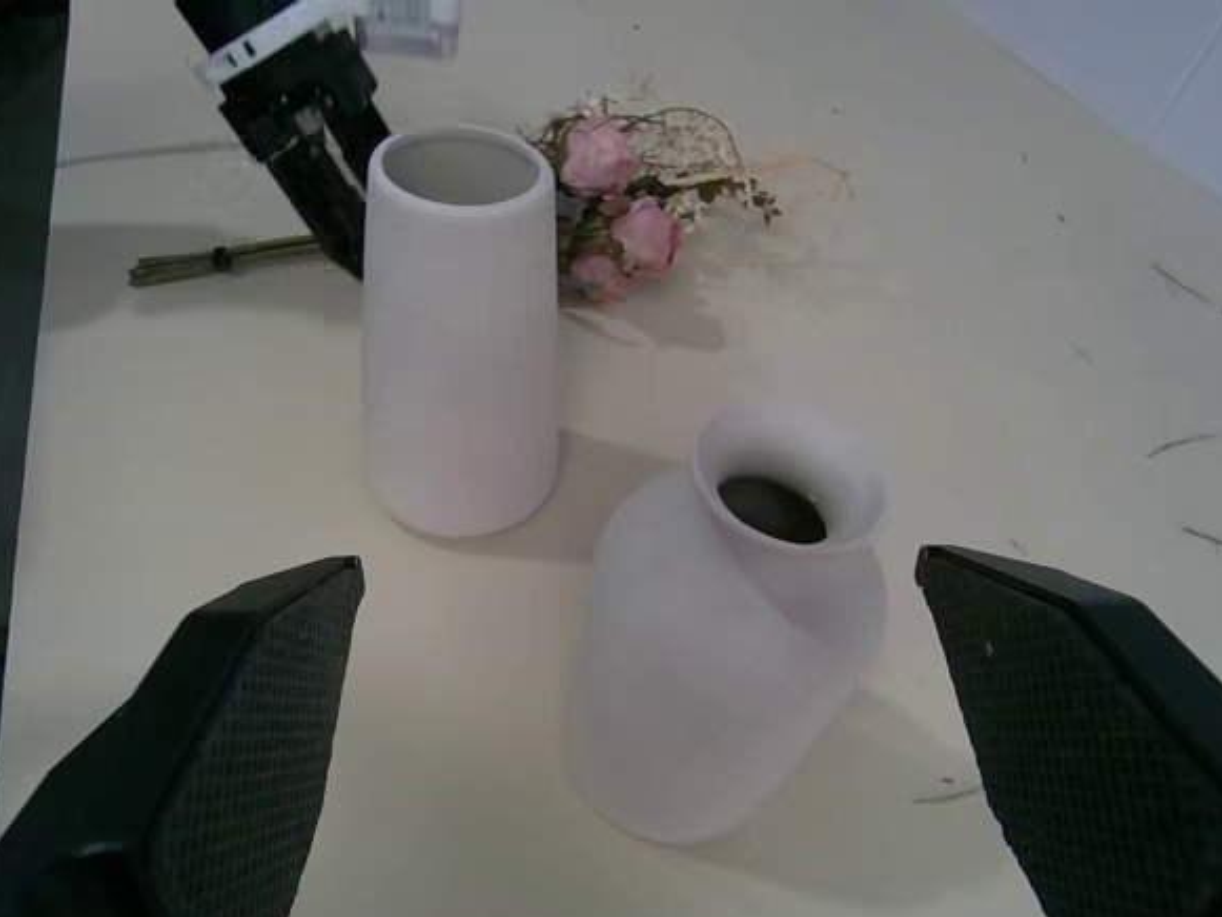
(1) How wide is the round vase near (x=735, y=636) from the gripper's point of view? Answer in millimeters. No need to be exact.
Solution: approx. 69 mm
(2) Please tell me the depth of the round vase near (x=735, y=636) as seen from the camera. Answer in millimeters. No need to be exact.
Solution: approx. 184 mm
